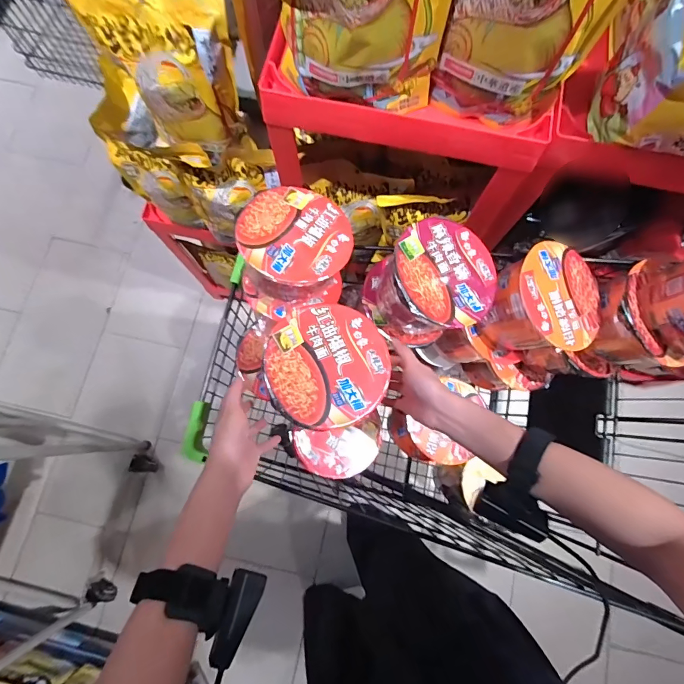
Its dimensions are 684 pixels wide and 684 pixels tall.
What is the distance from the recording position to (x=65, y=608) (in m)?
1.263

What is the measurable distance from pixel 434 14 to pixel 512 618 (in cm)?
69.1

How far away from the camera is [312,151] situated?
2.159 feet

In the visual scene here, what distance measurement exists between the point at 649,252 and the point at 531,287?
0.324 metres

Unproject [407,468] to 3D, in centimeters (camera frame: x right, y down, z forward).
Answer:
(14.9, 28.7, 89.9)

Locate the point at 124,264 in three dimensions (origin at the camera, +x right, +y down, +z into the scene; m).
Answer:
(-0.824, -0.293, 1.503)

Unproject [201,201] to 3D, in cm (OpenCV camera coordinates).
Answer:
(-25.8, -25.9, 72.7)

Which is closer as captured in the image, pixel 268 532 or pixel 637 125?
pixel 637 125

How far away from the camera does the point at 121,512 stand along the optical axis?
127.4 cm

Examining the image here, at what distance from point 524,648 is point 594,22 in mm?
636

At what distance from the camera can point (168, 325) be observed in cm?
151.1

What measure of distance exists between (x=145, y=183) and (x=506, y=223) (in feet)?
2.179

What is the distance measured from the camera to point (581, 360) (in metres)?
0.620

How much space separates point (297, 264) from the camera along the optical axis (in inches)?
19.15

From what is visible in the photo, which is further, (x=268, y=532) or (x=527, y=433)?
(x=268, y=532)

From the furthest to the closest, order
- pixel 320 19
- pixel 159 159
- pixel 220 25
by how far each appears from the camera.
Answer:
pixel 159 159 → pixel 220 25 → pixel 320 19

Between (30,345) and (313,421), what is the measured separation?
4.688ft

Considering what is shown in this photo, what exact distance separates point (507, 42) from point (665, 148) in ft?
0.707

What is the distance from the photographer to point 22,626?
114.7cm

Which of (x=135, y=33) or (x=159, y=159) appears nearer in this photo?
(x=135, y=33)

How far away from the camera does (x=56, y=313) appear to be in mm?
1388

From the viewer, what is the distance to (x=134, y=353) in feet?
4.814

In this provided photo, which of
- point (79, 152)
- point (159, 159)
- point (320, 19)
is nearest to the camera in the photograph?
point (320, 19)
